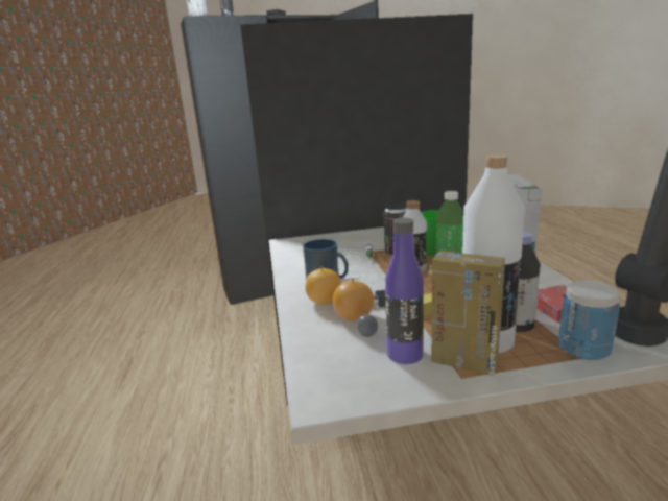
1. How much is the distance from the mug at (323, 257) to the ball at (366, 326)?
25.1 centimeters
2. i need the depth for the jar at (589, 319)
67.5 centimeters
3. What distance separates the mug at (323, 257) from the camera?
99.4 centimeters
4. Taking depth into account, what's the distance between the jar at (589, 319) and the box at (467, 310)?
18.7 centimeters
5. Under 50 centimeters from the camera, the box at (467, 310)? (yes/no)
No
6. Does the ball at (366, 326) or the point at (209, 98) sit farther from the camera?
The point at (209, 98)
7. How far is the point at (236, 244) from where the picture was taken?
230.8 centimeters
